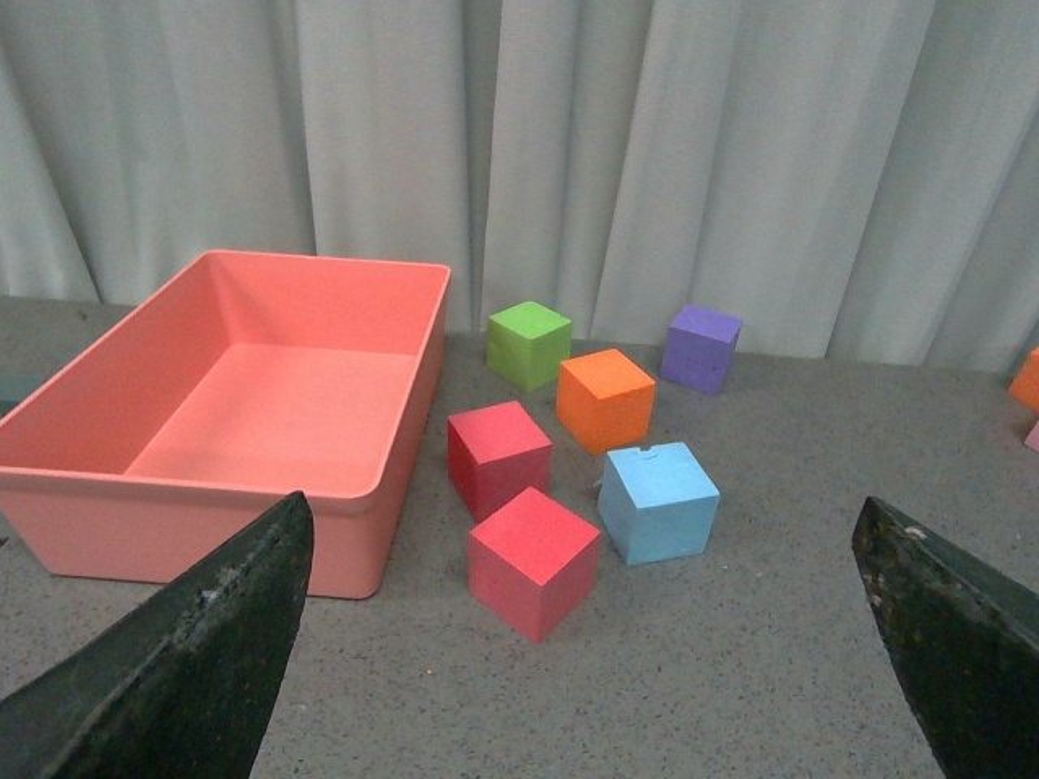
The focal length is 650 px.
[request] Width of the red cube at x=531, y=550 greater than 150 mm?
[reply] no
